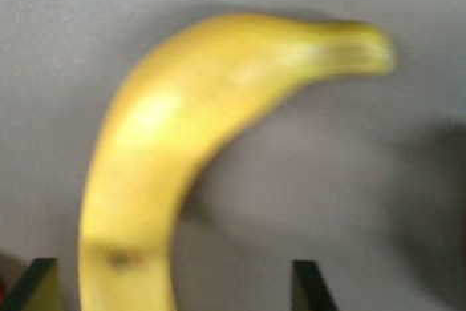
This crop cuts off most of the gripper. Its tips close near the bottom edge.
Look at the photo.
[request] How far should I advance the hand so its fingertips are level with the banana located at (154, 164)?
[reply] 9 millimetres.
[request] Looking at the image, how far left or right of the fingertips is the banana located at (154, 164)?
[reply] Left: 7 millimetres.
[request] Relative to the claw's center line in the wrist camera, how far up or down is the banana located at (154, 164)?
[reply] Up: 41 millimetres.
